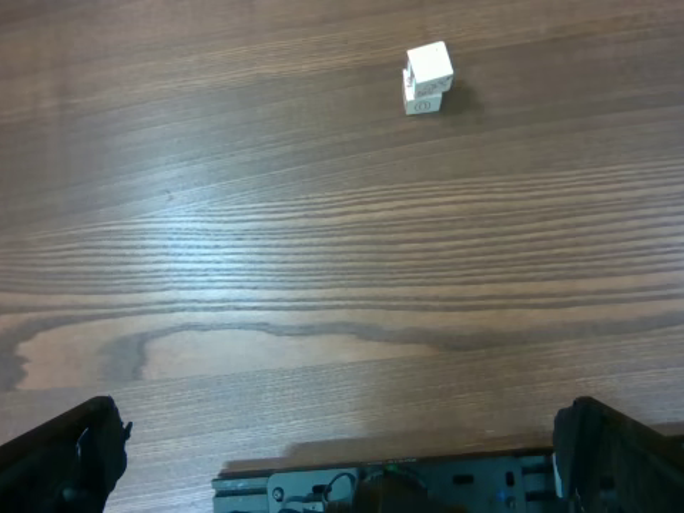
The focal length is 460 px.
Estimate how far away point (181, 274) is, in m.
0.43
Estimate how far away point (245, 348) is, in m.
0.41
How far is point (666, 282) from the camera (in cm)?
38.0
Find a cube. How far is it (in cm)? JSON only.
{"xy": [428, 57], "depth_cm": 36.2}
